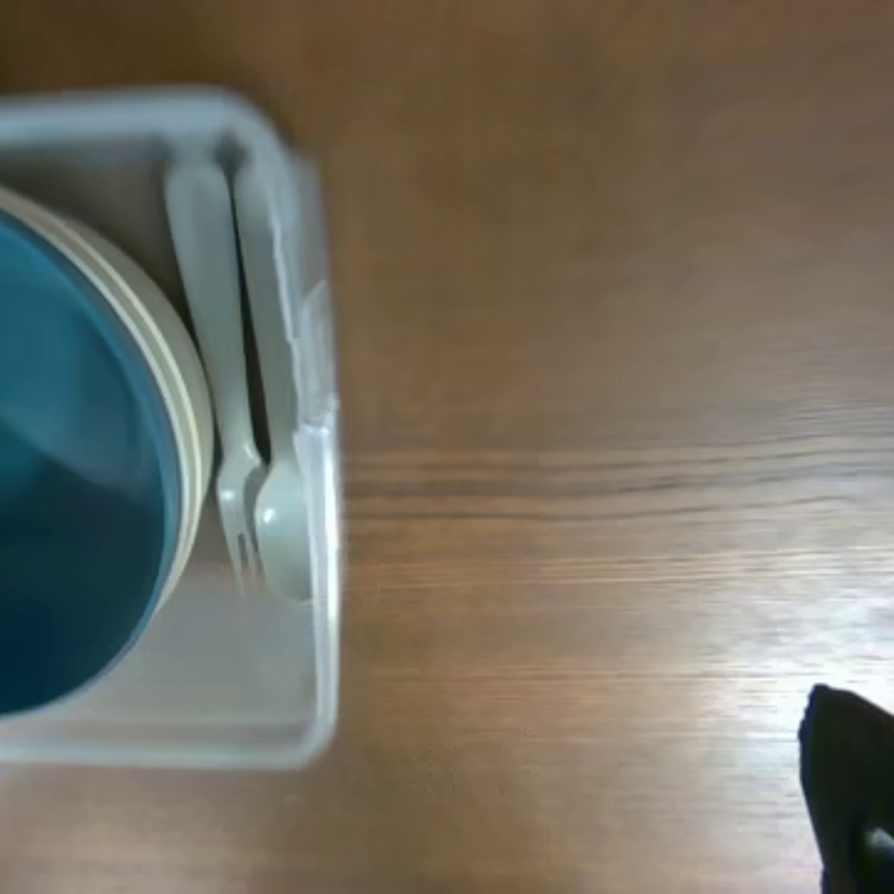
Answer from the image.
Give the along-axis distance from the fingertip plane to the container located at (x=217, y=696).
20.7 cm

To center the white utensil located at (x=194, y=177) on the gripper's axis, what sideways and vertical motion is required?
left 6.3 cm, up 4.0 cm

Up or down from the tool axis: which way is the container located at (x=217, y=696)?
down

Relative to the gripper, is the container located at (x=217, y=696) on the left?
yes

